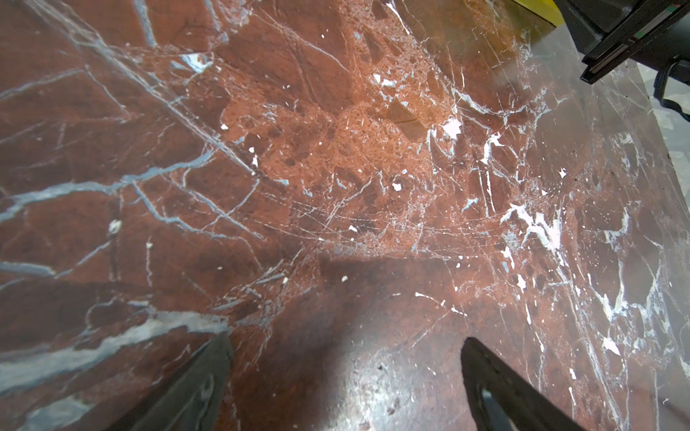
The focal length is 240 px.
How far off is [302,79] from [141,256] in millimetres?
114

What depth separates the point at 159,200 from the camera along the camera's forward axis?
10.0 centimetres

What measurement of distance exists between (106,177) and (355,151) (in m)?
0.12

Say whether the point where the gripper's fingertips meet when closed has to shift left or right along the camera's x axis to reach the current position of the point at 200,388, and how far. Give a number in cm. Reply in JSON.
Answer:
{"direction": "left", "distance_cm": 4.7}

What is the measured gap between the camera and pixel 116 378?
84 mm

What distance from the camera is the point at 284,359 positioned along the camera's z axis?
107 millimetres

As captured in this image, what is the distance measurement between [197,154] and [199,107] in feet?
0.07

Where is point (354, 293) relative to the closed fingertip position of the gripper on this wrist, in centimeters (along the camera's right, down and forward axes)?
(0.6, -1.1, 3.2)

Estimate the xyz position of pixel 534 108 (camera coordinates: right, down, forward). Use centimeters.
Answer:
(20.1, -10.4, 25.3)

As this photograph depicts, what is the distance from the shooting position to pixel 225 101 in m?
0.12

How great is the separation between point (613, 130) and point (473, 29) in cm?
28.3

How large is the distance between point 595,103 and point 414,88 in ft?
1.10

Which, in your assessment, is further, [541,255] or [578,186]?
[578,186]

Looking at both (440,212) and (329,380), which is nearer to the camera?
(329,380)

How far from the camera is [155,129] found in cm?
10.4

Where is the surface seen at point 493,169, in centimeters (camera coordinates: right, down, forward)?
(12.6, -3.5, 20.1)

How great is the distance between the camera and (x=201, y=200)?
0.11 meters

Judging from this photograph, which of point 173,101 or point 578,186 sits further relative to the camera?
point 578,186

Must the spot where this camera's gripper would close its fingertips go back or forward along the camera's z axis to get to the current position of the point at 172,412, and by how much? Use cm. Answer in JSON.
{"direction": "back", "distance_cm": 2.9}

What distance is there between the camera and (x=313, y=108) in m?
0.14

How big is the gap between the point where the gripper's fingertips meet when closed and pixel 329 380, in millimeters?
30

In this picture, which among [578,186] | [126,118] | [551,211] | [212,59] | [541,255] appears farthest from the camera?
[578,186]

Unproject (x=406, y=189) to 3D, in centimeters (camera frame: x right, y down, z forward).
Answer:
(4.1, -1.5, 15.7)

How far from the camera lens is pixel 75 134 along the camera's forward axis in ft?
0.30

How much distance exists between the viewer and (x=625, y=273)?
0.875 feet

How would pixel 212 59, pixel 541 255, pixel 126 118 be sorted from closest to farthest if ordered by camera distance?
pixel 126 118 → pixel 212 59 → pixel 541 255

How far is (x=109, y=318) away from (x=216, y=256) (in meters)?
0.04
